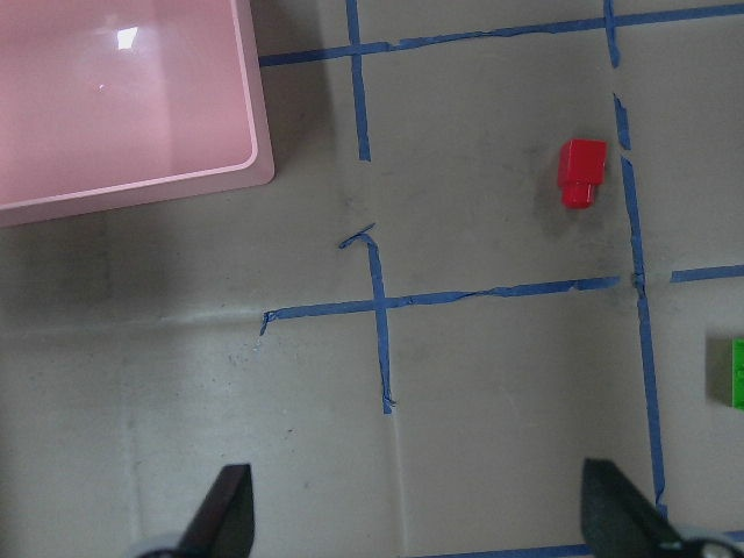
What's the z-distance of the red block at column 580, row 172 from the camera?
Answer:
46.4 centimeters
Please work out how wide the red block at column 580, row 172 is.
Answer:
3.7 centimeters
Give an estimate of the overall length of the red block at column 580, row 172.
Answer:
5.9 centimeters
